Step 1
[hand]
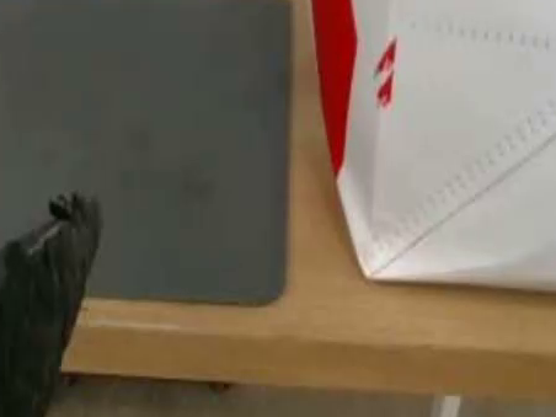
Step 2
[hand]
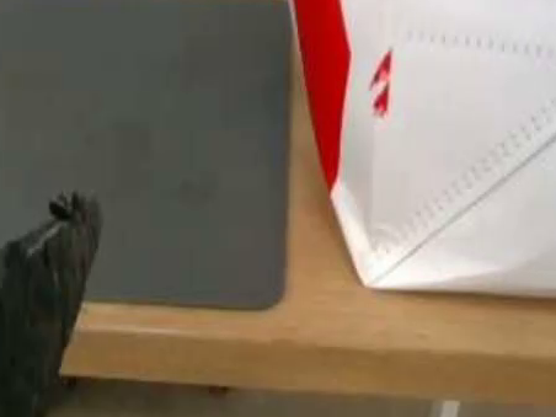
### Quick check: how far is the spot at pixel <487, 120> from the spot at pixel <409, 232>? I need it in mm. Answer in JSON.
{"value_mm": 56}

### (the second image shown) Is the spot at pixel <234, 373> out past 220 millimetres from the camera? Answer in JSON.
{"value": true}

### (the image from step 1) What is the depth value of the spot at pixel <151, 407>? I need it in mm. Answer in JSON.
{"value_mm": 1337}

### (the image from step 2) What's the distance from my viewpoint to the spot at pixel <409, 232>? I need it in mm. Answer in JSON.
{"value_mm": 293}

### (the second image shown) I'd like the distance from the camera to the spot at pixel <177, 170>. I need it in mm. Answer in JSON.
{"value_mm": 393}

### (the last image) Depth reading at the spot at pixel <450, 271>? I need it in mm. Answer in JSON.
{"value_mm": 296}

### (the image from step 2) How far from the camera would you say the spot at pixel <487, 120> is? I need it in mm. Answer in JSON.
{"value_mm": 267}

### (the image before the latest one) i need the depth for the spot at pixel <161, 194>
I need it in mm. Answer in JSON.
{"value_mm": 362}

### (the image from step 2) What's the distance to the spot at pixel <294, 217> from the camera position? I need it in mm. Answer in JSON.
{"value_mm": 360}

